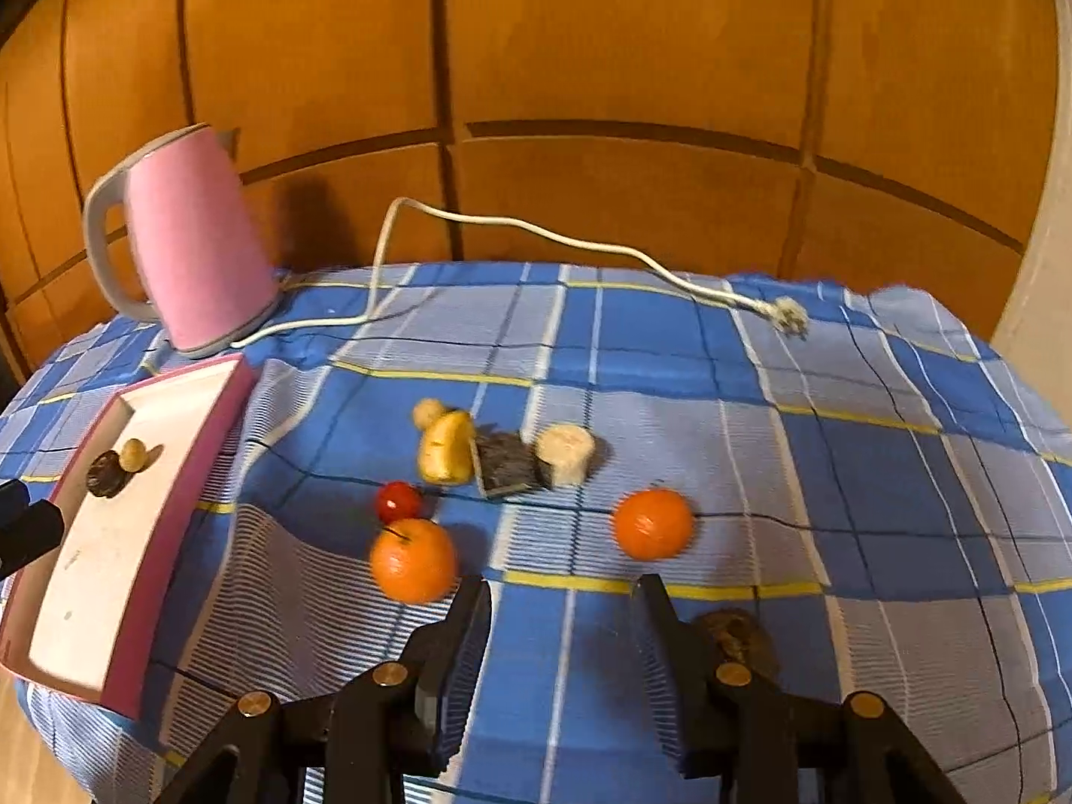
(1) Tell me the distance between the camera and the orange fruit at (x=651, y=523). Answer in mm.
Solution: 207 millimetres
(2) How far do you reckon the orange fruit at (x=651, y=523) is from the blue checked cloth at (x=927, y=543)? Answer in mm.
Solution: 196 millimetres
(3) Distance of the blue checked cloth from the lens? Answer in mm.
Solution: 224 millimetres
